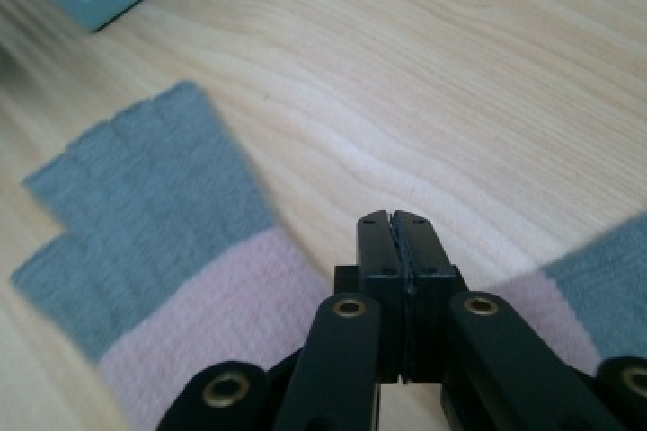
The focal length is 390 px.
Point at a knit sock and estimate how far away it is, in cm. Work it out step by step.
Position in the image: (177, 282)
Edges: (60, 326), (259, 195)
Span in pixels = √((259 - 60)² + (326 - 195)²) = 238 px
Physical span ≈ 9.3 cm
Depth = focal length · physical span / span in pixels = 390 · 9.3 / 238 = 15.2 cm
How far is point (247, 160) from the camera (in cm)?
18.7
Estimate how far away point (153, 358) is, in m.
0.149
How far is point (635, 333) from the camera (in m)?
0.138
